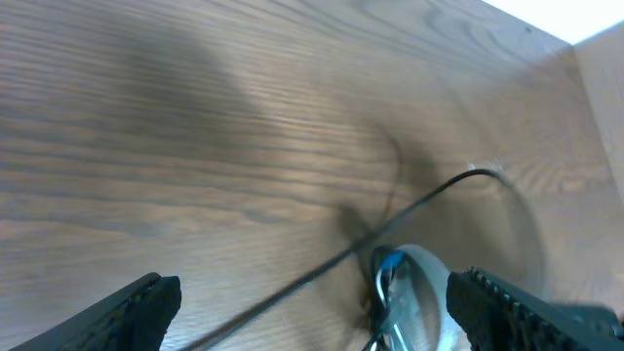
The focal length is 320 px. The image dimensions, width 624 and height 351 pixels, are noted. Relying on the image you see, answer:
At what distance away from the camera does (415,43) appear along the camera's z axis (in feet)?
1.37

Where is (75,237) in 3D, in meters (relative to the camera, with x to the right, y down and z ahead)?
(-0.143, 0.037, 0.187)

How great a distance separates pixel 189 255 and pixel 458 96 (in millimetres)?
403

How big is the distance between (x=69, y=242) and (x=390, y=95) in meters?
0.32

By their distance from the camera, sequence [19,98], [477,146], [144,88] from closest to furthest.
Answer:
[19,98]
[144,88]
[477,146]

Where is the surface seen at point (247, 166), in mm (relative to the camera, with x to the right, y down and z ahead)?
(-54, -8, 255)

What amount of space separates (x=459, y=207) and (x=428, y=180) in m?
0.06

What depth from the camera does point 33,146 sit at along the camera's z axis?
0.613 feet

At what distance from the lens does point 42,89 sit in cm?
19.5

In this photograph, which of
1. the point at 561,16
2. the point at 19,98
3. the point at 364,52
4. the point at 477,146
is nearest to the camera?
the point at 19,98

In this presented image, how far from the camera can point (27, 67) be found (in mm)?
194

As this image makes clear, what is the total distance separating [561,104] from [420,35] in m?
0.42

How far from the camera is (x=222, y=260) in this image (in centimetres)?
22.9

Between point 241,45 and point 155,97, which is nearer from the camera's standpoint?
point 155,97

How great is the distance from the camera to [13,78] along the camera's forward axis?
189 mm

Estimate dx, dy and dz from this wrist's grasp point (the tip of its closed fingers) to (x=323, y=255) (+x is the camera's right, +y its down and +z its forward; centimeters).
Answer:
(0.8, 3.5, 17.7)

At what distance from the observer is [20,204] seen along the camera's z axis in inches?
7.02

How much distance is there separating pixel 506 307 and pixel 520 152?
0.52 metres

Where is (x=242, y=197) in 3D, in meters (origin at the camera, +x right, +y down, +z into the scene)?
(-0.056, 0.017, 0.247)

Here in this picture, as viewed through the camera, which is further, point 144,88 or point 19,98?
point 144,88

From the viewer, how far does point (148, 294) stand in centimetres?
8.4

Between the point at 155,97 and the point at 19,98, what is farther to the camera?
the point at 155,97

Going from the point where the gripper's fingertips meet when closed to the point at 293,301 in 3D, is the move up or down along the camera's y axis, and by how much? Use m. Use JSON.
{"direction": "down", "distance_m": 0.066}

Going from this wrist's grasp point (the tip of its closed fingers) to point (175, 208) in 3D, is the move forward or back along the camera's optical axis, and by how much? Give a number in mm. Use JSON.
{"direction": "forward", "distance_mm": 125}

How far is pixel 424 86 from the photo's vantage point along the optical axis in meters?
0.41

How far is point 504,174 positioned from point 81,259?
19.72 inches

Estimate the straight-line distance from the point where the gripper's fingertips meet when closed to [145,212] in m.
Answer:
0.16
